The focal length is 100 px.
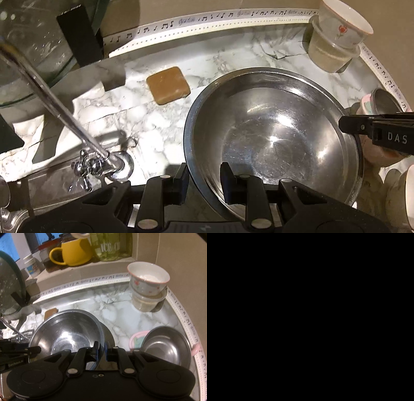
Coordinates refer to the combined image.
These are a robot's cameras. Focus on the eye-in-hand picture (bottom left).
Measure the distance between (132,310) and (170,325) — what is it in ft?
0.427

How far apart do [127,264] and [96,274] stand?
0.103 m

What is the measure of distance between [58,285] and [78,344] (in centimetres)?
21.1

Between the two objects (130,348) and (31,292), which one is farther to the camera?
(31,292)

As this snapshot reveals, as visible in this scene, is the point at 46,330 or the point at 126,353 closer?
the point at 126,353

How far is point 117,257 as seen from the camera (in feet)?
0.820

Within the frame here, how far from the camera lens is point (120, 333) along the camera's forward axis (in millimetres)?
251

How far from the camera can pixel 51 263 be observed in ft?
0.757

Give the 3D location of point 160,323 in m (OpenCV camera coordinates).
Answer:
(0.178, 0.010, 0.252)

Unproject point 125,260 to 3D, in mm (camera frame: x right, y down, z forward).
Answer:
(74, -184, 247)

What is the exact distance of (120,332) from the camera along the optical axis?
25.4 centimetres

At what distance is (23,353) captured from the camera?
12.5 centimetres

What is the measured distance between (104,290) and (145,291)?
15.0cm

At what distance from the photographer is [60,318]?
7.79 inches

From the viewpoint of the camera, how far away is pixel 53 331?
200mm

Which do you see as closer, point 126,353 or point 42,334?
point 126,353

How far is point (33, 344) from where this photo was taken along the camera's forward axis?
0.170 m
